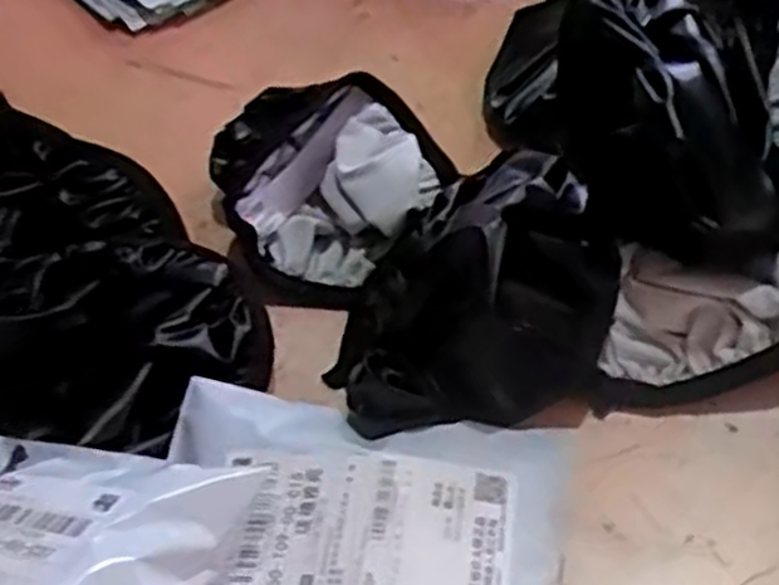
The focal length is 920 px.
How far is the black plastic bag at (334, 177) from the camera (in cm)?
53.7
